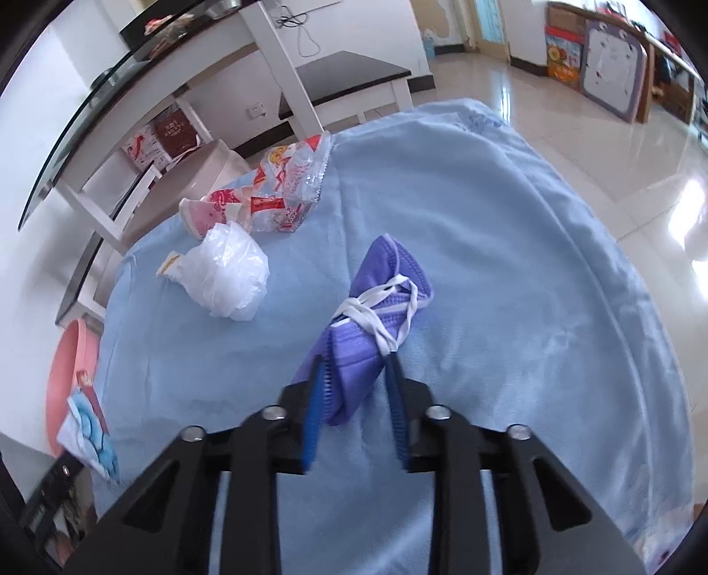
The desk near (508, 266) and the purple mask near (371, 319) sit about 88 mm from each other.
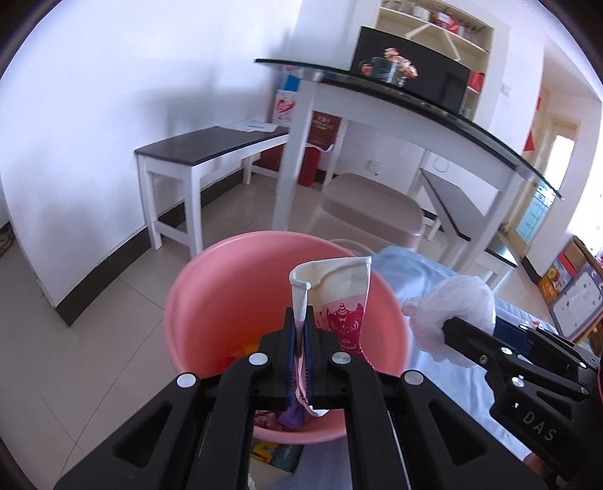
The spot at (273, 76) and the spot at (246, 184) sit about 830 mm from each other.
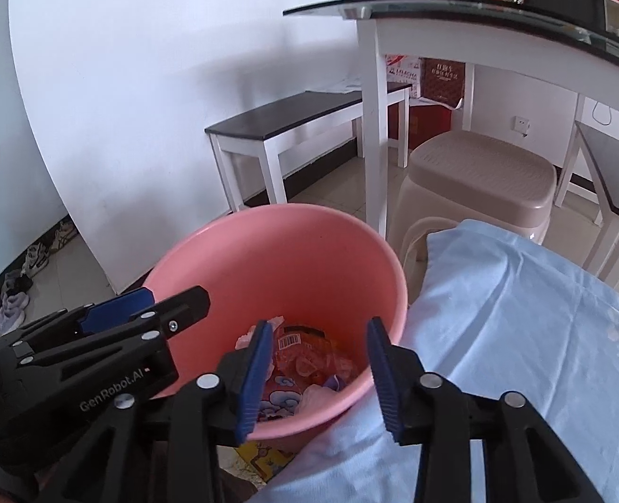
The beige plastic stool near (483, 176) and the pink bucket near (280, 261) sit about 353 mm from each other.
